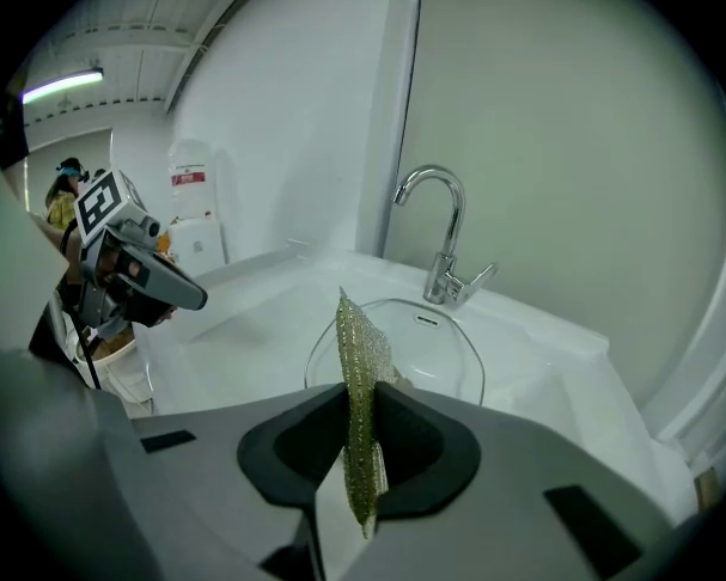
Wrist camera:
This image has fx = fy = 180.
Query: I need to know which of the point at x=254, y=342 and the point at x=284, y=142 is farther from the camera.
Result: the point at x=284, y=142
Query: Who's closer to the camera, the point at x=201, y=319 or the point at x=311, y=338?
Result: the point at x=201, y=319
Query: What is the depth value of the point at x=450, y=281? No need to be exact.
Result: 0.33 m
Query: Depth reading at the point at x=414, y=288? No need to be exact.
Result: 0.44 m
Query: Depth reading at the point at x=413, y=135? No need to be exact.
Result: 0.45 m
